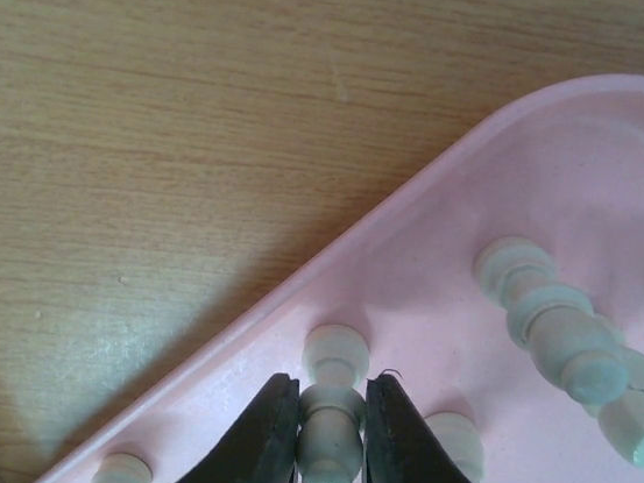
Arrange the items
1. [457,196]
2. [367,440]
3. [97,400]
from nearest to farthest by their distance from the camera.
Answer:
[367,440]
[457,196]
[97,400]

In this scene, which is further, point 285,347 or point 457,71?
point 285,347

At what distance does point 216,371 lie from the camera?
0.120 m

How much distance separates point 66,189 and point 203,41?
48 millimetres

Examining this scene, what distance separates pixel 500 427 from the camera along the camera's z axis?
122 mm

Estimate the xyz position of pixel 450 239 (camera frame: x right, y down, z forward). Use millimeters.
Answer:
(29, -1, 104)

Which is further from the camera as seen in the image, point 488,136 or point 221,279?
point 221,279

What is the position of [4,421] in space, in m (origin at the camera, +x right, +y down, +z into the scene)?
(-0.093, 0.053, 0.134)

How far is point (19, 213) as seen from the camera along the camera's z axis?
0.362ft

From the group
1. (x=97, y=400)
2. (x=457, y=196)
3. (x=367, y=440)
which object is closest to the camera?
(x=367, y=440)

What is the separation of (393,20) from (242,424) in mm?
80

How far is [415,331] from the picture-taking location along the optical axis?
11.3cm

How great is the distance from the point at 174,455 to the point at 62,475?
0.028 metres

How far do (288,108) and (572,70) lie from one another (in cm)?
6.0

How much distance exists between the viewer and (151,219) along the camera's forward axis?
4.30 inches

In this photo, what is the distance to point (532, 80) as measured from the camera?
93mm

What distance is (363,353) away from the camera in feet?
0.364

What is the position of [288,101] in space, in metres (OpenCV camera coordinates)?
(-0.007, -0.030, 0.098)

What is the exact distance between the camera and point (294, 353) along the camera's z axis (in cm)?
11.7

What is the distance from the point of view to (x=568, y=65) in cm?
9.2

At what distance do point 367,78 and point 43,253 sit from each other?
89 millimetres

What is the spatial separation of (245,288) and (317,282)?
0.062 feet

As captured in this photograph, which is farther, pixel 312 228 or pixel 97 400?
pixel 97 400
